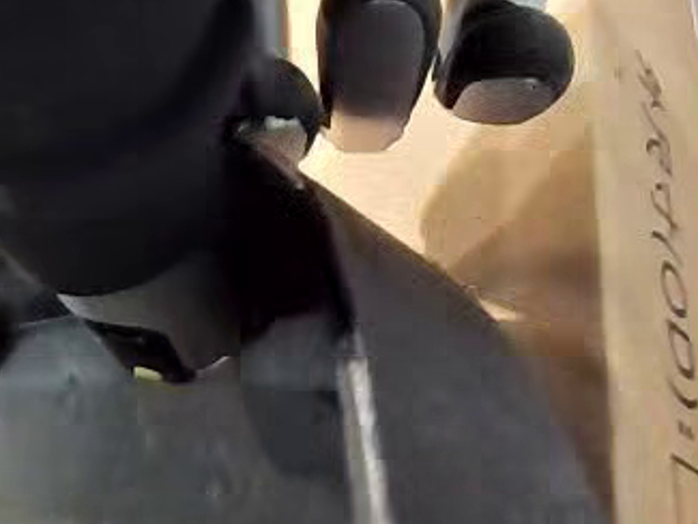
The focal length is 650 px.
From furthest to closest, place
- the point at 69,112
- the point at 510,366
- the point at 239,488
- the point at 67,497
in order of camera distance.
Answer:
the point at 67,497, the point at 239,488, the point at 510,366, the point at 69,112

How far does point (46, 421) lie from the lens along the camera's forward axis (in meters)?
0.132

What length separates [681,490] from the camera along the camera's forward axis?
0.102 m

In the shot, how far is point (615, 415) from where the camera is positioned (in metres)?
0.100

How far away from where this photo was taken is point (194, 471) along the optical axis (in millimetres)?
104

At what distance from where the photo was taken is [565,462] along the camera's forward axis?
0.231 feet

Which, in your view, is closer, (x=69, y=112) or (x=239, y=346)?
(x=69, y=112)

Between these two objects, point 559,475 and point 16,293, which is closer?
point 559,475

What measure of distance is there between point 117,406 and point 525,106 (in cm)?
9.0

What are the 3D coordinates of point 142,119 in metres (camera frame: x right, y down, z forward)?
(-0.019, -0.013, 0.058)

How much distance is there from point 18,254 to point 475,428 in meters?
0.050

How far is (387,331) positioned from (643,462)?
51 mm

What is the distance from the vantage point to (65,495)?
0.122 m

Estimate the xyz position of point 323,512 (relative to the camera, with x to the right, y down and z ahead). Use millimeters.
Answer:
(-4, 32, 89)

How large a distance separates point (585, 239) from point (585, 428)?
1.19 inches

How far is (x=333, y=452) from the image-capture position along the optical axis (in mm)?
90

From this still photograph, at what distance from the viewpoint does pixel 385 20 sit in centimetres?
10.0

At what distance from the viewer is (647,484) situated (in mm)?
98

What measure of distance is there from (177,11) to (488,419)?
48 millimetres

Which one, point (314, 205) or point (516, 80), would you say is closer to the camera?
point (314, 205)

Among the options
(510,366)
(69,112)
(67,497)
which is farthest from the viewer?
(67,497)

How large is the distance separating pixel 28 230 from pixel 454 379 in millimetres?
46

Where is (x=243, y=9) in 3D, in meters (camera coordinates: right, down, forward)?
(-0.011, -0.026, 0.064)
